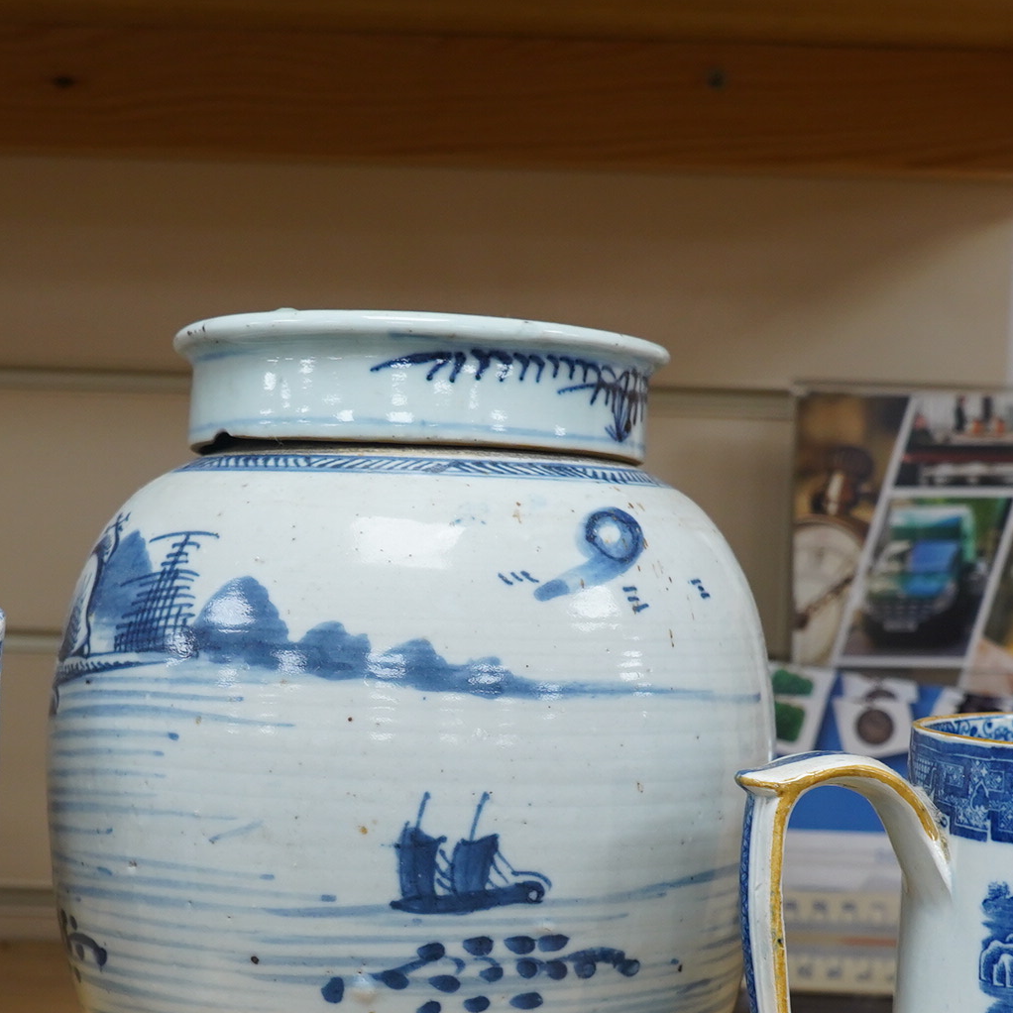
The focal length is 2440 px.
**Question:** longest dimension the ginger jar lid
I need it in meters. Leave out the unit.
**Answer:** 0.103

